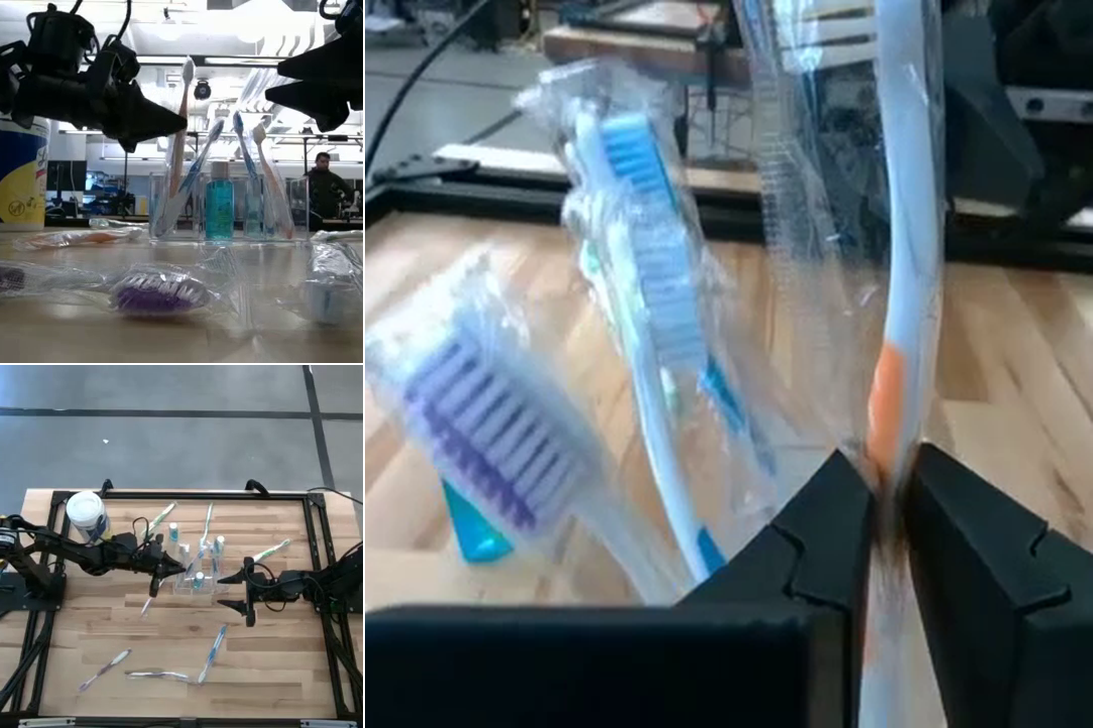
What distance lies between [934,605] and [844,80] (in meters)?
0.073

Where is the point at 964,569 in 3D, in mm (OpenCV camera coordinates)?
(26, 23, 70)

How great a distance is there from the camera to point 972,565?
0.221 ft

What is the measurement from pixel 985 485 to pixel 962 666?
0.075 feet

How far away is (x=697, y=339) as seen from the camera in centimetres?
14.0

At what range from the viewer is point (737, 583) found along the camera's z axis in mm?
63

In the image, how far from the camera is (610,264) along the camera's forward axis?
5.39 inches

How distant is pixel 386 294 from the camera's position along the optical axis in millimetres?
453

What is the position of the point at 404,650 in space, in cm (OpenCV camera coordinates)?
(-1.7, 1.5, 3.7)

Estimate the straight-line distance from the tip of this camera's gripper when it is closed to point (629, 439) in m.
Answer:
0.241

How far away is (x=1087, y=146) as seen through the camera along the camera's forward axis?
0.760 ft

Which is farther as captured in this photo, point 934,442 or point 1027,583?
point 934,442

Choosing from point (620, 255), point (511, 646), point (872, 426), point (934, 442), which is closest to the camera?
point (511, 646)

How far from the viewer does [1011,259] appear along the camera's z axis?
53.0 cm

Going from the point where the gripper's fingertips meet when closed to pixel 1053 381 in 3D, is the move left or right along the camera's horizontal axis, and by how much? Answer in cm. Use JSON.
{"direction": "right", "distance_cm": 17.8}

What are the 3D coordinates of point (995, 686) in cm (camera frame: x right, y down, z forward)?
(2.7, 3.3, 6.2)

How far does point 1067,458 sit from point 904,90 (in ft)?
0.980

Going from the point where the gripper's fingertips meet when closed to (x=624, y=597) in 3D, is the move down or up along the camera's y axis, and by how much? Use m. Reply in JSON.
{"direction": "down", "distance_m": 0.069}

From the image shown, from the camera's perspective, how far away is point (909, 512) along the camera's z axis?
0.096m

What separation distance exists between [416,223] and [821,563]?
1.828 feet

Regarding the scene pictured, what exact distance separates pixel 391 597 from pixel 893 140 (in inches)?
9.85

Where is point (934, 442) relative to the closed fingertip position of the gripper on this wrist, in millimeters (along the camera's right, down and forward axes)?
(83, 22, 232)

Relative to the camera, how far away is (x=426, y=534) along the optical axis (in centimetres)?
28.3

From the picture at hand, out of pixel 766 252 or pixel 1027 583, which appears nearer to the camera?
pixel 1027 583

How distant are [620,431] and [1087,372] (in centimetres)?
29.4

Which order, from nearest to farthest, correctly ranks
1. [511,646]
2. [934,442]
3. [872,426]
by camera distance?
[511,646] < [872,426] < [934,442]
